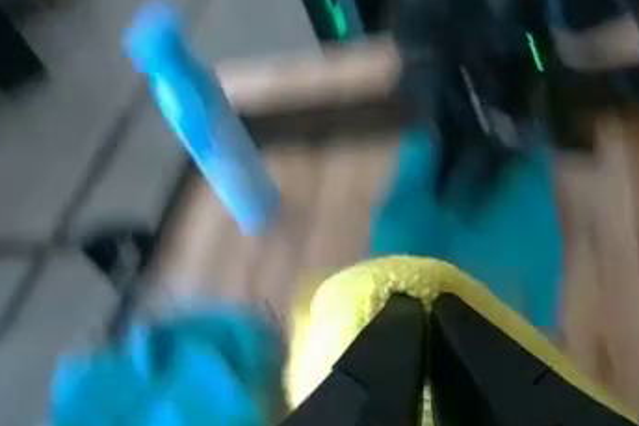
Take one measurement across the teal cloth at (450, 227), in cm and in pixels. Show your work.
Real size ≈ 17.5 cm
Endpoints: (375, 219), (561, 241)
Size in the image = √((561 − 375)² + (241 − 219)²) = 187 px
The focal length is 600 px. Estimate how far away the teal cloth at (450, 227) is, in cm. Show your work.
Depth = focal length × real size ÷ size in the image = 600 × 17.5 ÷ 187 = 56.1 cm
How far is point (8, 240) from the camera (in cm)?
230.5
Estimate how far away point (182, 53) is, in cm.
52.2
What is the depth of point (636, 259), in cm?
49.8
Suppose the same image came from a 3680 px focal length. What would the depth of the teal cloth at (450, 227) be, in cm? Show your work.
Depth = focal length × real size ÷ size in the image = 3680 × 17.5 ÷ 187 = 344.4 cm
